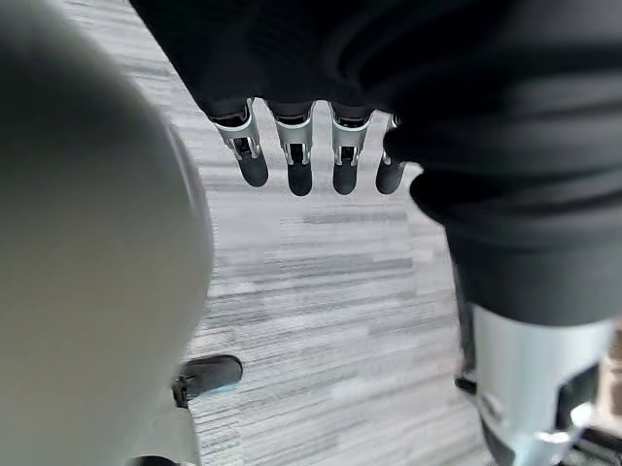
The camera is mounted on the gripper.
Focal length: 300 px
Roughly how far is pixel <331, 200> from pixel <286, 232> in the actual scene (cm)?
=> Approximately 13.2 cm
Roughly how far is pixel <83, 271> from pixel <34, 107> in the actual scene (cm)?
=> Approximately 5.9 cm
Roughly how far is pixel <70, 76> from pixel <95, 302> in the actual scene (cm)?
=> Approximately 10.1 cm
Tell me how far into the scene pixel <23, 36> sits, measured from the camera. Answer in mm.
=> Approximately 126 mm
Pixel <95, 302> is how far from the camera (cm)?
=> Approximately 11.1 cm
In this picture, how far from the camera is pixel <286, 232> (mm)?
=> Approximately 644 mm
